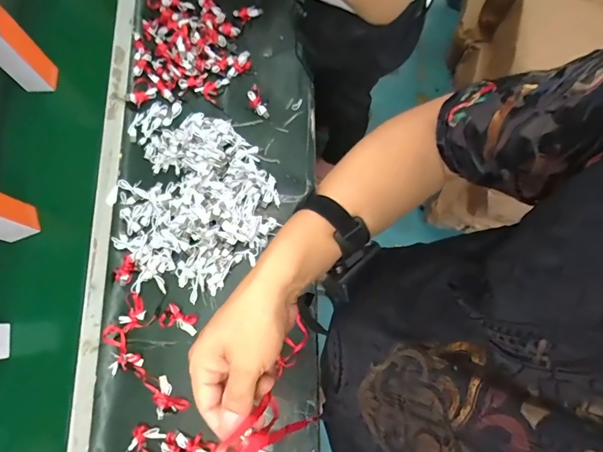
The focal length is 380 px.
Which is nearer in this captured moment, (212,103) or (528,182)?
(528,182)

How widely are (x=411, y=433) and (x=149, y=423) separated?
0.53m

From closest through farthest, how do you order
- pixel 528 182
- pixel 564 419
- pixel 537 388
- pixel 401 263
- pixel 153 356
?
pixel 564 419
pixel 537 388
pixel 528 182
pixel 401 263
pixel 153 356

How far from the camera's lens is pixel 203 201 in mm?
681

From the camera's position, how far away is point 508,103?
1.027 ft

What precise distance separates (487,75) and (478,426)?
137.1 cm

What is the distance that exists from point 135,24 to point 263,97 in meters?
0.35

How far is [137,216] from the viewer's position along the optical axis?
734mm

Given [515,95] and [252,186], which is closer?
[515,95]

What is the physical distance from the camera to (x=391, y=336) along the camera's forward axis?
35.8 cm

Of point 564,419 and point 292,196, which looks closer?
point 564,419

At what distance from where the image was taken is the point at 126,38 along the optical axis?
84.3cm

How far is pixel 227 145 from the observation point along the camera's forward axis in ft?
2.53

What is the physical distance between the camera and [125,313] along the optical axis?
69.5 cm

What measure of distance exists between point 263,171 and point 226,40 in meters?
0.34

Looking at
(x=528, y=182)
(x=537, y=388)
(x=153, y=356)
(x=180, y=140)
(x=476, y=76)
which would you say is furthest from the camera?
(x=476, y=76)

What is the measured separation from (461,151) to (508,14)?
3.300ft

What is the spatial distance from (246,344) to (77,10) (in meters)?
0.95

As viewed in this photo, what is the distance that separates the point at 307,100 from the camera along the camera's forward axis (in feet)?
2.73

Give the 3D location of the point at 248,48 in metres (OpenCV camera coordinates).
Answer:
(-0.120, -0.393, 0.842)

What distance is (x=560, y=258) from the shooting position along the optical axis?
23.8cm

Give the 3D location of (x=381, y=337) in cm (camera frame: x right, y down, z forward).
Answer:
(7.4, 10.5, 37.0)

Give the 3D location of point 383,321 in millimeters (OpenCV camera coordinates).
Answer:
(78, 92, 381)
